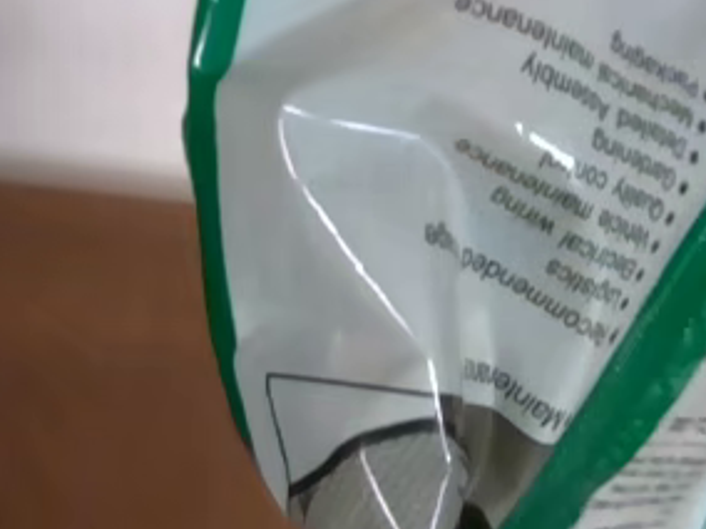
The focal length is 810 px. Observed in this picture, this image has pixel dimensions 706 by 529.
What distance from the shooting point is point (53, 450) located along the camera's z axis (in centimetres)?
53.3

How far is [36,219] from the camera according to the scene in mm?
628

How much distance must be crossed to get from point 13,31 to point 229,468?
0.319 metres

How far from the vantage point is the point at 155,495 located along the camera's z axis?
0.530 metres

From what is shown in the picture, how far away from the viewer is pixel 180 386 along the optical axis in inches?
22.66

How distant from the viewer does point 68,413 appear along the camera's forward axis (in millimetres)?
548

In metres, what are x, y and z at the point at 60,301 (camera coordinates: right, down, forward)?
(-0.206, 0.027, 0.593)

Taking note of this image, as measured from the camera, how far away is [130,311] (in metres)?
0.601

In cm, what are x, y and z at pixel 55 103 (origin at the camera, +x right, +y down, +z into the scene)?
(-20.8, -11.4, 59.1)

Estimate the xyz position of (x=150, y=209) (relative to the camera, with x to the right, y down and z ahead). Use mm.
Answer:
(-158, -43, 654)

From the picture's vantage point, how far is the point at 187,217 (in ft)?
2.160

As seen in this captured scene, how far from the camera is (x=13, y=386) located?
55.2cm

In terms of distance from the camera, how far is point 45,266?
1.988ft
